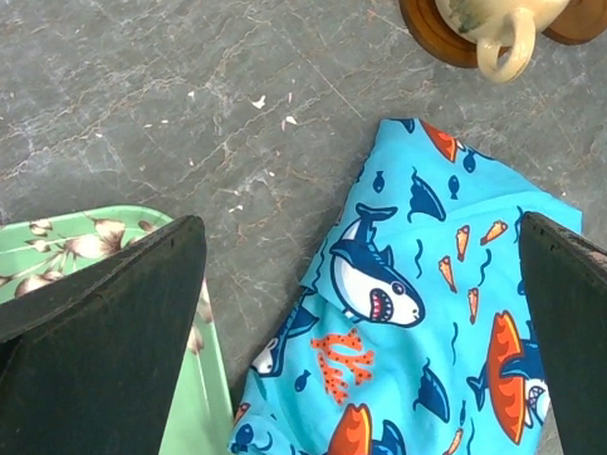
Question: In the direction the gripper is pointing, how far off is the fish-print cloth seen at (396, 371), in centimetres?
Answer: Approximately 3.0cm

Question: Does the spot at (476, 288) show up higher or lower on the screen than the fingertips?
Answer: Lower

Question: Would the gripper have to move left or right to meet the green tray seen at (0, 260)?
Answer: Left

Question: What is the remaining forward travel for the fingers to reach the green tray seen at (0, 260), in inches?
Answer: Approximately 2.7in

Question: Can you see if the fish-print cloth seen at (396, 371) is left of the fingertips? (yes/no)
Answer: No

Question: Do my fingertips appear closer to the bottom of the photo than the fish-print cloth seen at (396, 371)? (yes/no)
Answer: No

